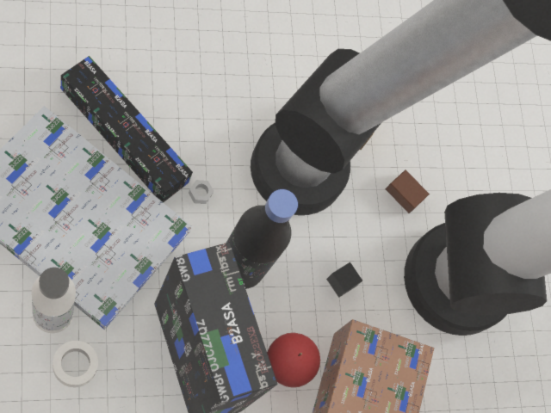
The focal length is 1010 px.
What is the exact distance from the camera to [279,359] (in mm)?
1146

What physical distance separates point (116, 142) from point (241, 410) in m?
0.350

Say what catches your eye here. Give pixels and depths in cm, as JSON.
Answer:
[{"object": "bottle", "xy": [263, 236], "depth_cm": 106.2}, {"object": "cube", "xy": [344, 280], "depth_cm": 121.9}]

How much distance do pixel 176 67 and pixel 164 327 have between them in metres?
0.343

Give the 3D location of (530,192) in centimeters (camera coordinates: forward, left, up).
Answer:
(134.4, -33.8, 1.9)

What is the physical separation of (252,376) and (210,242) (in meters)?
0.281

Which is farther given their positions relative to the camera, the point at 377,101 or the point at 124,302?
the point at 124,302

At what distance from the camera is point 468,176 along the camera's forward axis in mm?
1332

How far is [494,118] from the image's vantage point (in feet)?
4.493

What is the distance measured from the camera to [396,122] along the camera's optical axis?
4.380 ft

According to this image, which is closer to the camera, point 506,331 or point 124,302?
point 124,302

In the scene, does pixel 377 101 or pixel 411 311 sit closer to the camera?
pixel 377 101

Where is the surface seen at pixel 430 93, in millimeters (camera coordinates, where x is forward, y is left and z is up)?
(935, -143, 104)

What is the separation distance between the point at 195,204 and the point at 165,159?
2.78 inches

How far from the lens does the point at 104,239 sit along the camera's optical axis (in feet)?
3.875

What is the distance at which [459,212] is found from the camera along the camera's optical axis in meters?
1.154

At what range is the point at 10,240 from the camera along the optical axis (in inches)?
45.57

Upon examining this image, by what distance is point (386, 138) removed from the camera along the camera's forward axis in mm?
1325
